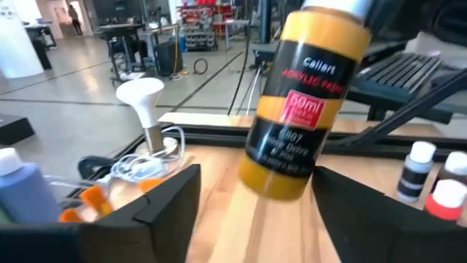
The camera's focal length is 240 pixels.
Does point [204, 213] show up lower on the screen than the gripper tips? Yes.
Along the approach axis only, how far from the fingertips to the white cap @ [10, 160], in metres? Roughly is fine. 0.15 metres.
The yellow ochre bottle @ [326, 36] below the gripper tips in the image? No.
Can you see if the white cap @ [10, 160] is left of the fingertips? Yes.
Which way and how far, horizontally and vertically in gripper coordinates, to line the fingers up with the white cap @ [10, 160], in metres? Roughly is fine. 0.27 metres to the left; 0.07 metres down.
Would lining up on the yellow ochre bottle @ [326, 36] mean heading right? Yes.
